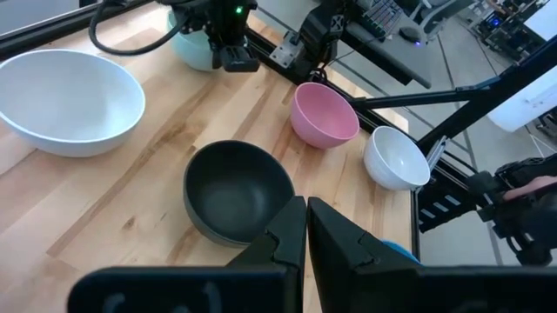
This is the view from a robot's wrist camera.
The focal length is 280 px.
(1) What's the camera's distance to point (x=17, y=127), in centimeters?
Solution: It's roughly 27.9cm from the lens.
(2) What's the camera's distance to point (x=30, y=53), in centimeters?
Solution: It's roughly 33.0cm from the lens.
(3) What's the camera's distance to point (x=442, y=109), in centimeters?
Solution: It's roughly 315.6cm from the lens.
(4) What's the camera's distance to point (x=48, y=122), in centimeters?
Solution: It's roughly 36.9cm from the lens.
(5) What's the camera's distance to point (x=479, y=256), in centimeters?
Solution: It's roughly 205.8cm from the lens.
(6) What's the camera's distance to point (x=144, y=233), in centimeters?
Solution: It's roughly 34.7cm from the lens.
